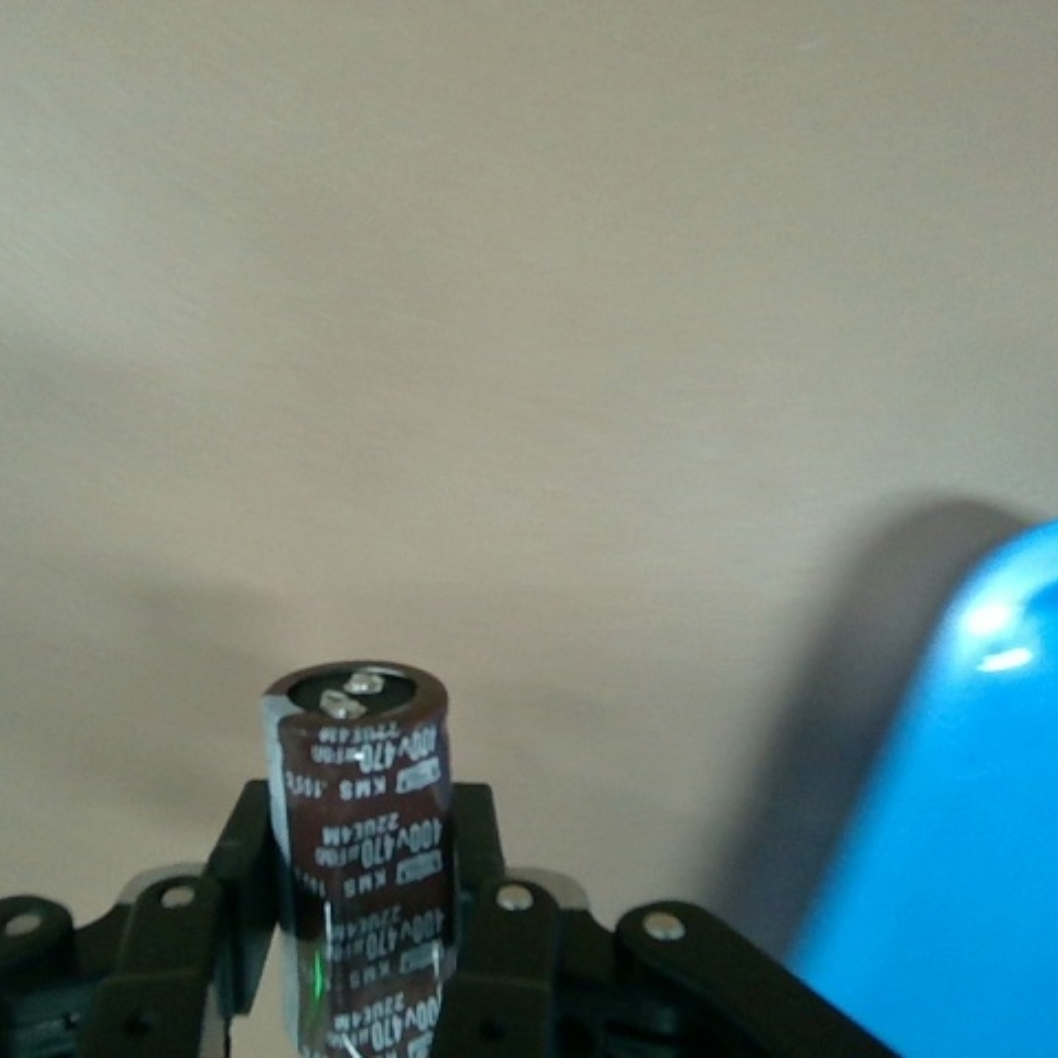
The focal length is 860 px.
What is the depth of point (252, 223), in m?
0.207
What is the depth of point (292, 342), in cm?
21.0
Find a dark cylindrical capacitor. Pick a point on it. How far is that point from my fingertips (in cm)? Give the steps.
Where the fingertips would meet: at (365, 861), depth ≈ 16.4 cm
Dark cylindrical capacitor: at (355, 728), depth ≈ 12.3 cm
Forward = object depth - fingertip depth = 12.3 - 16.4 = -4.1 cm
Right of the fingertips ≈ 0.1 cm
Down from the fingertips ≈ -3.5 cm
Straight-line distance = sqrt(forward^2 + right^2 + down^2) = sqrt((-4.1)^2 + 0.1^2 + (-3.5)^2) = 5.4 cm
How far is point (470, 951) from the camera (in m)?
0.104
